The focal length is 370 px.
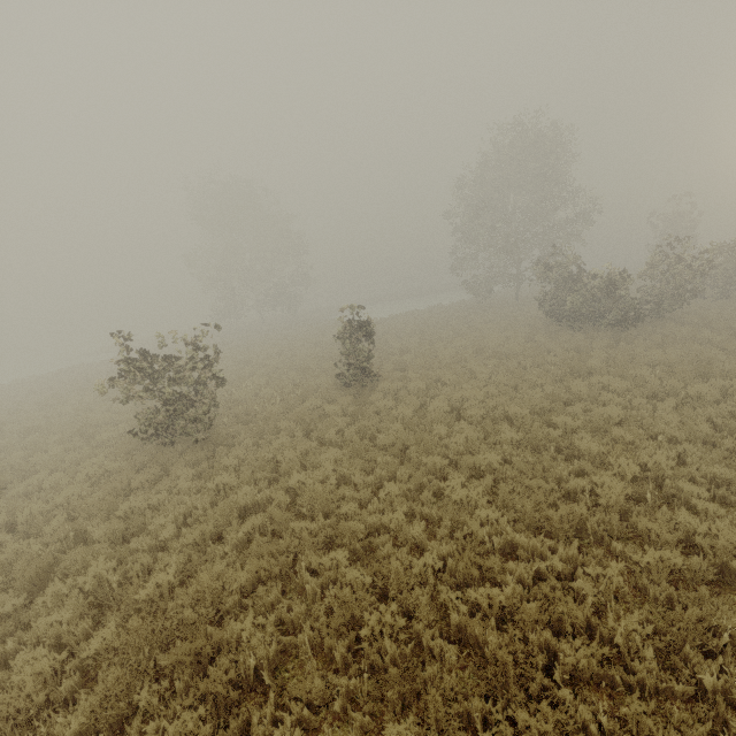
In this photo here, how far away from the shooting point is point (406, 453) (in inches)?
368

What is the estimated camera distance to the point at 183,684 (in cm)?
452

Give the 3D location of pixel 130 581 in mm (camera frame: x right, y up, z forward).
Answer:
(-4167, -3743, 6457)

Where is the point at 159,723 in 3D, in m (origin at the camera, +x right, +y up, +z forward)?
(-2.38, -4.07, 4.20)

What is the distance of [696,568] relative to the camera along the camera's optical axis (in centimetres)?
500

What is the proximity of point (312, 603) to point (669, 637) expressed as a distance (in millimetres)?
4572

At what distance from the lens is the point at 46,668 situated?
4711 millimetres

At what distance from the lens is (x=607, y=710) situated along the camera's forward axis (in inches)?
138

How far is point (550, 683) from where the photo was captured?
3.95 metres

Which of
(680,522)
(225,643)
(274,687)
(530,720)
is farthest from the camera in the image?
(680,522)

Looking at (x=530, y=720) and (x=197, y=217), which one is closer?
(x=530, y=720)

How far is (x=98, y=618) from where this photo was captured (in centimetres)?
603

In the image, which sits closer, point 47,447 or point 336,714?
point 336,714

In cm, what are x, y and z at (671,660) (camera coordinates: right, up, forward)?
(350, -338, 425)

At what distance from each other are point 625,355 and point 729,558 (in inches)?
420

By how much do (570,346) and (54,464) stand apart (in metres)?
20.2

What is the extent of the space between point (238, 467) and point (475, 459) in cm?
612

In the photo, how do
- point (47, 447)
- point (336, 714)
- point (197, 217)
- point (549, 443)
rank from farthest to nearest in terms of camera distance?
point (197, 217)
point (47, 447)
point (549, 443)
point (336, 714)

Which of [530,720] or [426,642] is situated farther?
[426,642]

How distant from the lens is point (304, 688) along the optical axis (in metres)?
4.53
